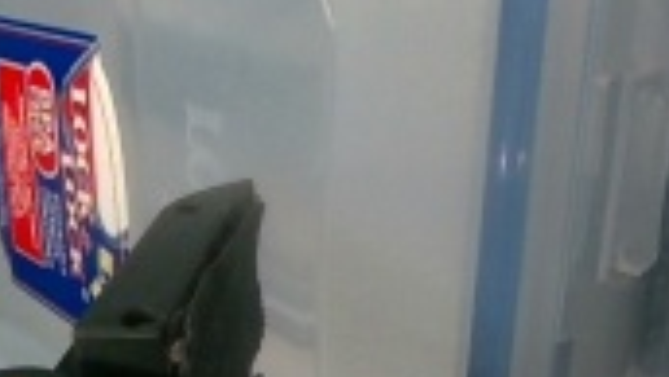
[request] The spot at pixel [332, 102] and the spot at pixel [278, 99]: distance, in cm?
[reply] Approx. 1.0 cm.
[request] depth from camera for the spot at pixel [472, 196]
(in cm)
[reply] Approx. 8.3 cm.
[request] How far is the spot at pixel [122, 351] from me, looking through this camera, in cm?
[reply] Approx. 6.8 cm.
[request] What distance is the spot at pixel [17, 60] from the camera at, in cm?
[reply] Approx. 17.6 cm.
